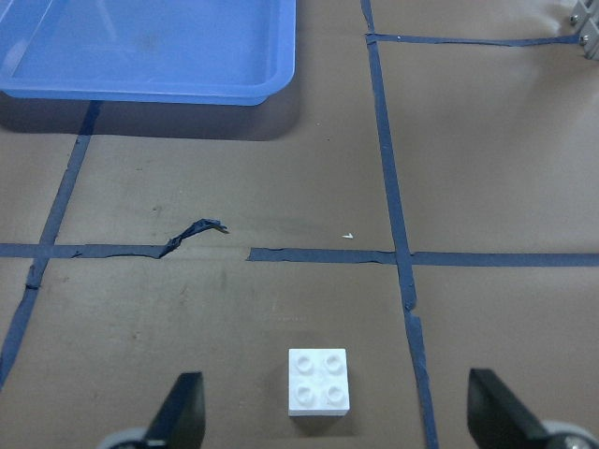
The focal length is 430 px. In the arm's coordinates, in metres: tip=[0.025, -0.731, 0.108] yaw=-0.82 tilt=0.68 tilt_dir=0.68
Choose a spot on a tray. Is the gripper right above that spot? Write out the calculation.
Tray: at (215, 51)
Spot straight below the gripper: (316, 425)
Gap right in the picture ≈ -0.083 m
Gap up in the picture ≈ 0.317 m
Picture right, in the arm's axes = (cos(yaw), sin(yaw)) = (cos(-0.82), sin(-0.82)) = (0.682, -0.731)
Picture up, in the arm's axes = (-sin(yaw), cos(yaw)) = (0.731, 0.682)
Move = gap right × picture right + gap up × picture up = -0.083 × (0.682, -0.731) + 0.317 × (0.731, 0.682) = (0.175, 0.277) m
Target = tip + move = (0.025, -0.731) + (0.175, 0.277) = (0.200, -0.454) m
Length of the move = √(0.175² + 0.277²) = 0.328 m
Lined up (within 0.02 m)? 0.328 ≥ 0.02, so no
